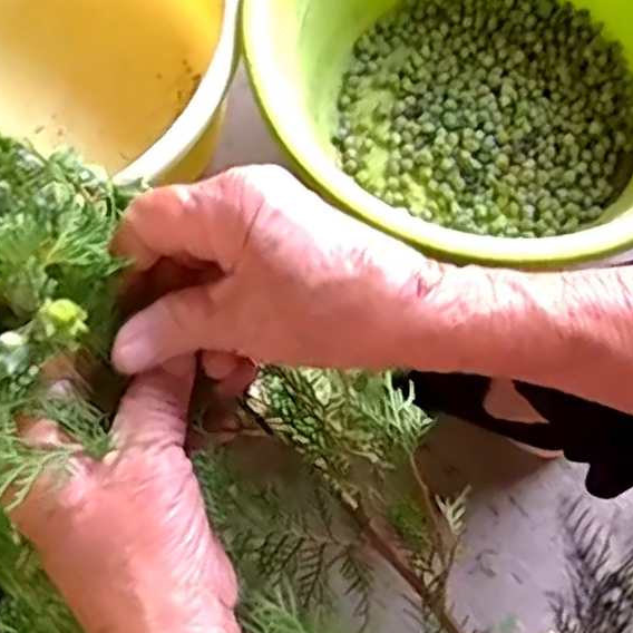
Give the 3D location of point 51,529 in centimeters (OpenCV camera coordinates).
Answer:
(-8.6, 7.0, 25.9)

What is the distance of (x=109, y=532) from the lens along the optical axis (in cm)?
25.4

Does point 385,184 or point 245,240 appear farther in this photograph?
point 385,184

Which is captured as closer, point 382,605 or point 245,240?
point 245,240

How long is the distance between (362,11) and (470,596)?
636 mm

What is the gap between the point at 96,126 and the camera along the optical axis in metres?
0.869

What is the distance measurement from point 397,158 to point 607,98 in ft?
0.759

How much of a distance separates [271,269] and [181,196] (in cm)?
4.3

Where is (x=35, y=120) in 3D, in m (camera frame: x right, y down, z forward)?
(-0.301, -0.210, 0.865)

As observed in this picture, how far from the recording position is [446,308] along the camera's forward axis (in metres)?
0.258

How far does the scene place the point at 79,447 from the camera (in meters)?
0.272

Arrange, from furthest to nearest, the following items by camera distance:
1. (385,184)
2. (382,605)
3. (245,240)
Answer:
(385,184)
(382,605)
(245,240)

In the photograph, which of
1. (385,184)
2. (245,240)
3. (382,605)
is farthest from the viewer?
(385,184)

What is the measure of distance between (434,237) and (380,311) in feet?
1.246

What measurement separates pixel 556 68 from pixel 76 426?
725 mm

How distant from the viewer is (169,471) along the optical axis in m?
0.266

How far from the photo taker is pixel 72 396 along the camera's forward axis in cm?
28.3

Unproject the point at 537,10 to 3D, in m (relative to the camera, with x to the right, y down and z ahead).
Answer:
(0.243, -0.334, 0.856)

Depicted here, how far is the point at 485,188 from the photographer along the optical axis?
816 millimetres

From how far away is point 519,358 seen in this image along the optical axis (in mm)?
264

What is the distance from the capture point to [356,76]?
2.839 ft

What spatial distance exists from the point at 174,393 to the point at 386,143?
607mm

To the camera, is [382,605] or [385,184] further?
[385,184]
